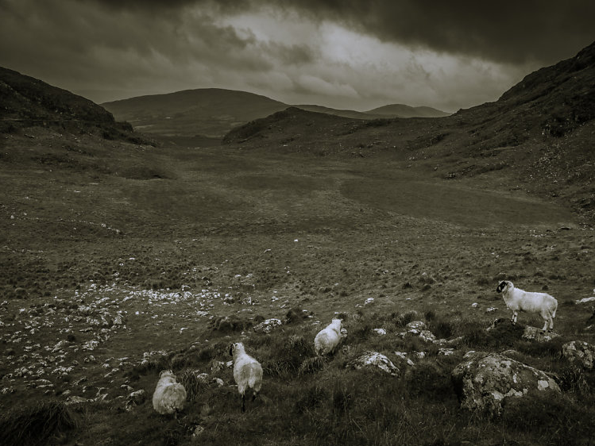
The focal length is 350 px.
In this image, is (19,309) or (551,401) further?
(19,309)

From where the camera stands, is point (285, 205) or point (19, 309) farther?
point (285, 205)

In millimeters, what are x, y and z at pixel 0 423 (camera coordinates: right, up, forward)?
(-6771, -4580, 7983)

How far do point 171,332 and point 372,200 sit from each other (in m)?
41.2

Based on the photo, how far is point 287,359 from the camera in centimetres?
1048

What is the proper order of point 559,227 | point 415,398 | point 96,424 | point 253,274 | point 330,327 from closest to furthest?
1. point 415,398
2. point 96,424
3. point 330,327
4. point 253,274
5. point 559,227

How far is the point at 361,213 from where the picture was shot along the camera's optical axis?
45.1 metres

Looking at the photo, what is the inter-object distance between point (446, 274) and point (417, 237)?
14752 mm

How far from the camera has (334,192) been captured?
191 ft

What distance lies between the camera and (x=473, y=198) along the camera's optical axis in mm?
52946

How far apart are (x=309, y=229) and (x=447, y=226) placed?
15988mm

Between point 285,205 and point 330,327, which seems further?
point 285,205

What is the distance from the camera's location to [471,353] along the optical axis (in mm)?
8700

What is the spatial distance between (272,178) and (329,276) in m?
44.7

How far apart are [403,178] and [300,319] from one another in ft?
205

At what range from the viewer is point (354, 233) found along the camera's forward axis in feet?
124

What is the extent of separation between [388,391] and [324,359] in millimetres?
2922

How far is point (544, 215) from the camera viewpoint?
43.3m

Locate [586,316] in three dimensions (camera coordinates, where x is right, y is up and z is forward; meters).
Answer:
(10.14, -3.28, 11.94)

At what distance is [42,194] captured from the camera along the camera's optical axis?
44625 millimetres

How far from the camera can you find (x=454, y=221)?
42.3 m

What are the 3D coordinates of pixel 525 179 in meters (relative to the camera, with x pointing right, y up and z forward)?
(42.48, 8.03, 63.91)

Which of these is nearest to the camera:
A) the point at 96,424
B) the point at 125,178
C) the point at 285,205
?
the point at 96,424
